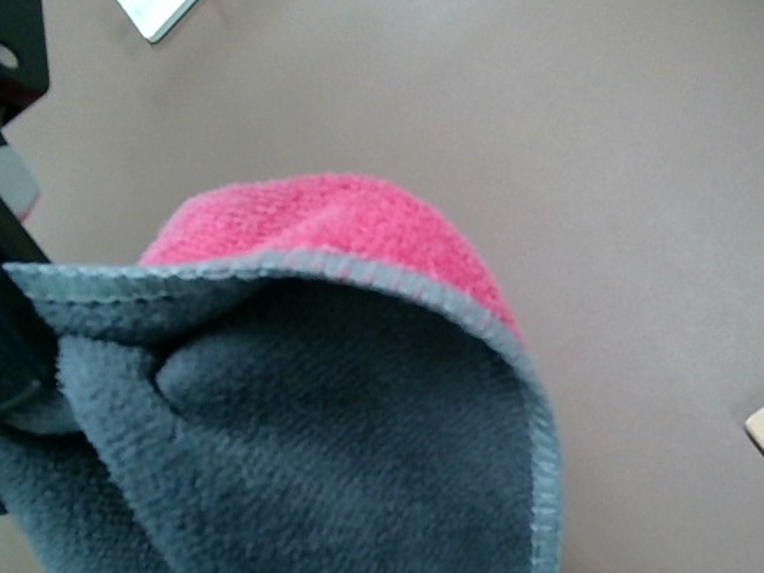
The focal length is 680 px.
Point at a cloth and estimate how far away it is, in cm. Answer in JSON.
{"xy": [361, 456], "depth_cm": 13.7}
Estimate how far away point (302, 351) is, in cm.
12.8
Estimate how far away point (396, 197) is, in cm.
14.0
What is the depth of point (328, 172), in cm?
64.5
